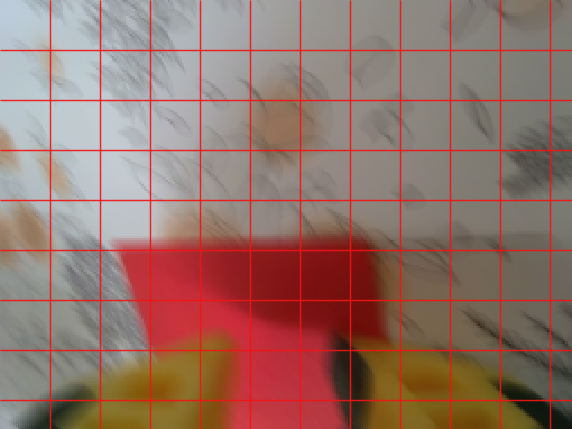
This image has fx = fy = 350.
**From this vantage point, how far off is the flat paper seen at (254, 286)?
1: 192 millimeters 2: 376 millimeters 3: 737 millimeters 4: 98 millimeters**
4

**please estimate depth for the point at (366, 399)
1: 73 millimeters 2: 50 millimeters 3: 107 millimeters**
1

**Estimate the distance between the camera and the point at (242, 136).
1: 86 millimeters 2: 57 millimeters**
1

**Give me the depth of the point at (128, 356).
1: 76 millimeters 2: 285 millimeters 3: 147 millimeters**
3

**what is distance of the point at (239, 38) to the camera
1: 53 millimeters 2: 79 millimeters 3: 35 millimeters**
2

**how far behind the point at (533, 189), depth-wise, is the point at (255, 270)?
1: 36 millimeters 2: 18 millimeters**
1

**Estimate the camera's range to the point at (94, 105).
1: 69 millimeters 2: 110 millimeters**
2

